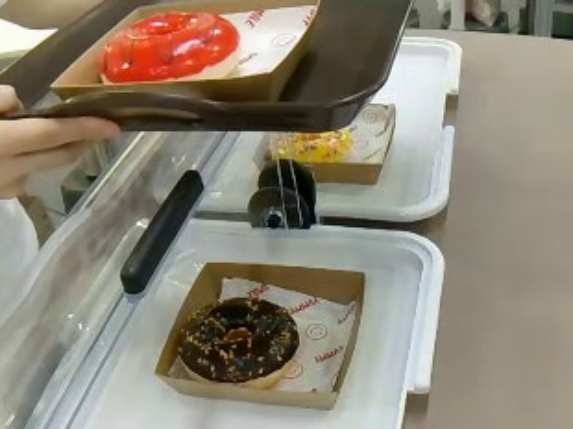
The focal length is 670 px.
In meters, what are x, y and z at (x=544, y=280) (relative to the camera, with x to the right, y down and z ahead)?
(0.231, 0.056, 0.569)

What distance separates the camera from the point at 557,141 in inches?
29.80

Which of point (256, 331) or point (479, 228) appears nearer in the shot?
point (256, 331)

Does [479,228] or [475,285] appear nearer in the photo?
[475,285]

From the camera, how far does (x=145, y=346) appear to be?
0.547 metres

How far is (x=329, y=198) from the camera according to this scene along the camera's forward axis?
0.662 m

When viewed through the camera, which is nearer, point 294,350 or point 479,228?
point 294,350

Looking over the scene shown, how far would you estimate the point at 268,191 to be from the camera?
0.602 m

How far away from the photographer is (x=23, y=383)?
12.22 inches

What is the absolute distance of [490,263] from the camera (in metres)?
0.594

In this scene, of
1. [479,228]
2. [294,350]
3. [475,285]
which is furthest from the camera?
[479,228]

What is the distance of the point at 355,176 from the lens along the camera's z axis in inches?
27.42

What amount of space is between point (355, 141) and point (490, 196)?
6.71 inches

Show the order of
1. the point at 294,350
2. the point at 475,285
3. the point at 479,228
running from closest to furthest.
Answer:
the point at 294,350 < the point at 475,285 < the point at 479,228

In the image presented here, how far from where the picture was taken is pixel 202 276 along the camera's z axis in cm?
57.0

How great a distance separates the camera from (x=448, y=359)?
50.6 centimetres

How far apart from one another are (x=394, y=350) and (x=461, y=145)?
0.336 m

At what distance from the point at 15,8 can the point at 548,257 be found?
0.634m

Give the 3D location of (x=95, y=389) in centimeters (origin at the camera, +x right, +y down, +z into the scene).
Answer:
(-15.6, 13.6, 51.1)

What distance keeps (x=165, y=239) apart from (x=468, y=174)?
1.503 ft

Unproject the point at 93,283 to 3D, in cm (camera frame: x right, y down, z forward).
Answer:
(-11.1, 3.7, 37.1)

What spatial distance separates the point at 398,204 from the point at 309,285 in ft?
0.466

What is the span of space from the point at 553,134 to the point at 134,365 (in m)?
0.558
